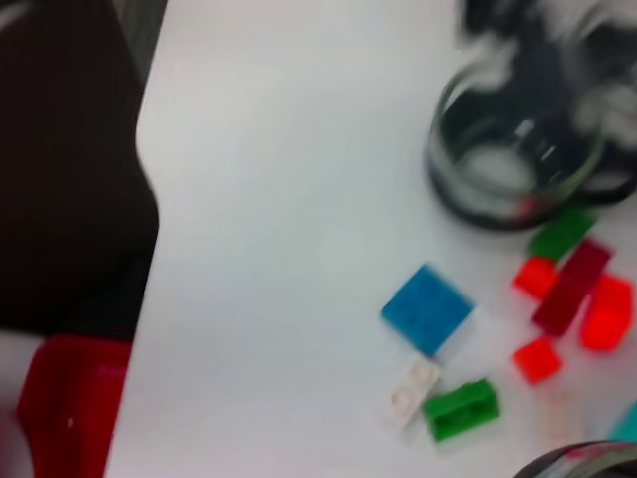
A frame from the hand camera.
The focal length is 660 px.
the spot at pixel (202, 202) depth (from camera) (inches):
13.6
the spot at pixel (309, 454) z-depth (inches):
11.6
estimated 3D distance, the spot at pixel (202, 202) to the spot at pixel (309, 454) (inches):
5.4
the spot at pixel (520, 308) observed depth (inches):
12.6
